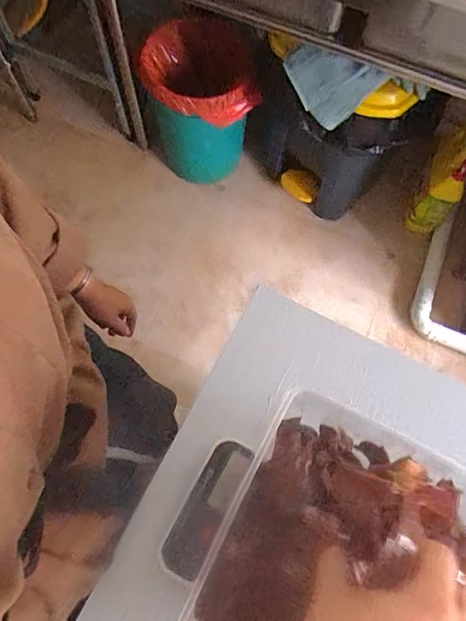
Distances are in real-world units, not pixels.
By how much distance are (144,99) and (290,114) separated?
17.02 inches

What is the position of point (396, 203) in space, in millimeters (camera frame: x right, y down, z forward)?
(476, -311, 1281)

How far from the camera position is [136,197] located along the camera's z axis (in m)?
1.462

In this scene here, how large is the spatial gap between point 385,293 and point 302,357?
911 mm

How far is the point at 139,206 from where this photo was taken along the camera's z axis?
1.459m

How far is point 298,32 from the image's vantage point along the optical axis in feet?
2.974

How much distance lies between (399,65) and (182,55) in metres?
0.631

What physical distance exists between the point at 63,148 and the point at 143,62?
485mm

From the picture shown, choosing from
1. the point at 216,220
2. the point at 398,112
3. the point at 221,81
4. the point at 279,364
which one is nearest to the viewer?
the point at 279,364

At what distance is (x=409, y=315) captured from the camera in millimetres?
1288

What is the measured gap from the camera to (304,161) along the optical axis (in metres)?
1.295

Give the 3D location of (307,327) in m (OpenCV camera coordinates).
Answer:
(0.085, 0.019, 0.503)

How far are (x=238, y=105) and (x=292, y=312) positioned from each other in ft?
2.607

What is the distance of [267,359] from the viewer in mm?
513

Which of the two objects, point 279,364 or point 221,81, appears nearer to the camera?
point 279,364

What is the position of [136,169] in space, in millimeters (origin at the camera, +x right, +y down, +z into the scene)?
(-329, -479, 1499)

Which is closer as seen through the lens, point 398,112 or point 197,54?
point 398,112

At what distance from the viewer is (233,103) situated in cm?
110.3

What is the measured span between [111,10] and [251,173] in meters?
0.597

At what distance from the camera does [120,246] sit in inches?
55.47

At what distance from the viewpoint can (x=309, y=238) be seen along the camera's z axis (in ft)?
4.589

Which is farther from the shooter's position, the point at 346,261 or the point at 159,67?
the point at 346,261

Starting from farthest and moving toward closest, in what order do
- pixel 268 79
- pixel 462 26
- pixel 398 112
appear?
1. pixel 268 79
2. pixel 398 112
3. pixel 462 26
